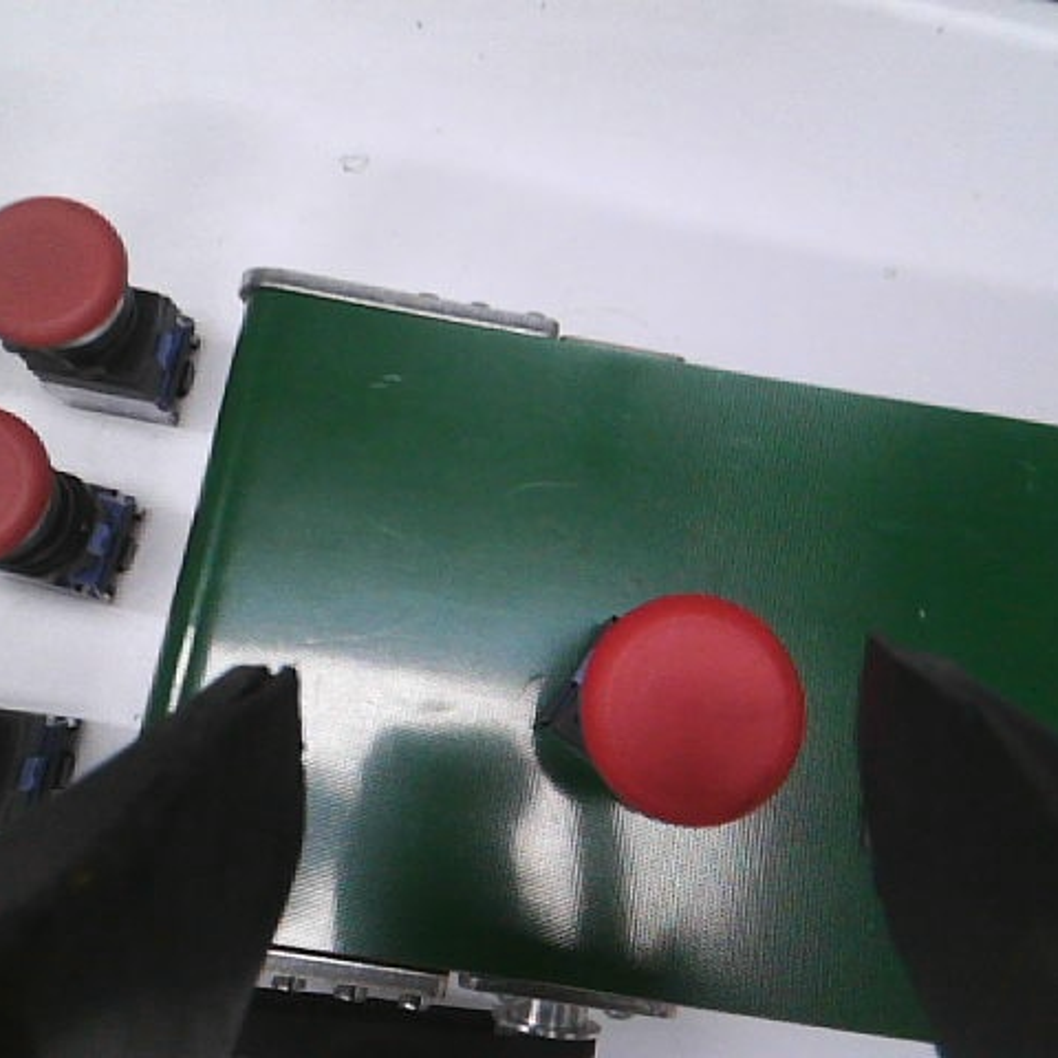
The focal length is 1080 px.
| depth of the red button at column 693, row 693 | 15cm |
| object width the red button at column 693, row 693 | 3cm |
